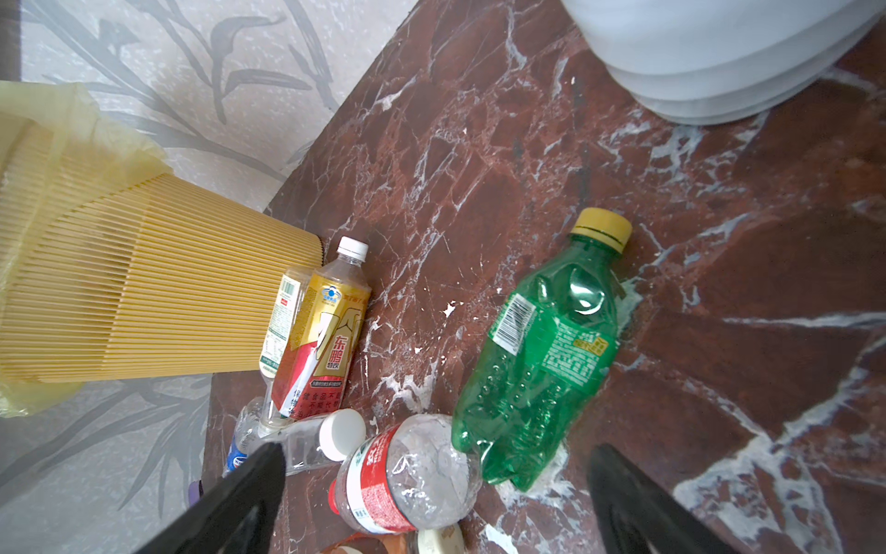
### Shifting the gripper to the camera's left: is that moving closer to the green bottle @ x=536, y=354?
no

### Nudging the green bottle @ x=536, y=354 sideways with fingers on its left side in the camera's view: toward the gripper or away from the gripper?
away from the gripper

